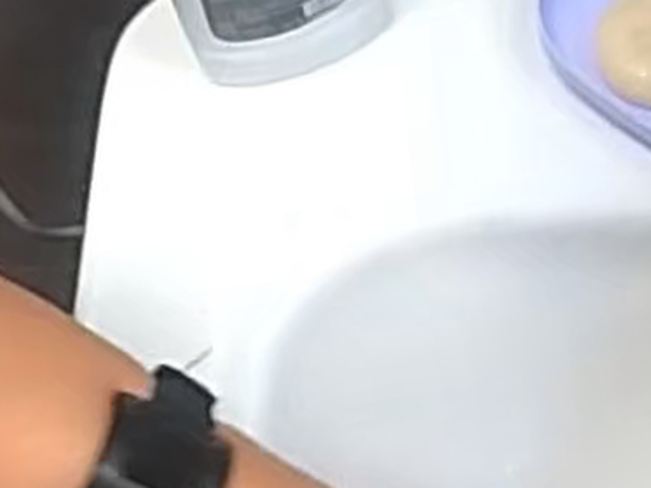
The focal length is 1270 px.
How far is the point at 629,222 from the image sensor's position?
0.544 metres

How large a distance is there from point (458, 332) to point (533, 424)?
0.178 ft

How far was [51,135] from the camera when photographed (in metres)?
0.764

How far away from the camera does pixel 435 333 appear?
0.559 m

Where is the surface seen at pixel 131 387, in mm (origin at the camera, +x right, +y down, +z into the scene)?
(-52, 40, 364)

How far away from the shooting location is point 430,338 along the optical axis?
56.0 centimetres

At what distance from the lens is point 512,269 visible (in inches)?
21.73

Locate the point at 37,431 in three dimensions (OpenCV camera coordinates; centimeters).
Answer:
(-7.2, 4.7, 33.7)

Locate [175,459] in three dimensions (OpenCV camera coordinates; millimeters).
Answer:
(-39, 58, 351)

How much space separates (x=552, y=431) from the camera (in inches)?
22.08

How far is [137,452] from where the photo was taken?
0.345 meters

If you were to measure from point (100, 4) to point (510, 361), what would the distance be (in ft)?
0.904

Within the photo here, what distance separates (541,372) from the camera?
557 mm

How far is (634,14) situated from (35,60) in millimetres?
324

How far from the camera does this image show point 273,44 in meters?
0.550
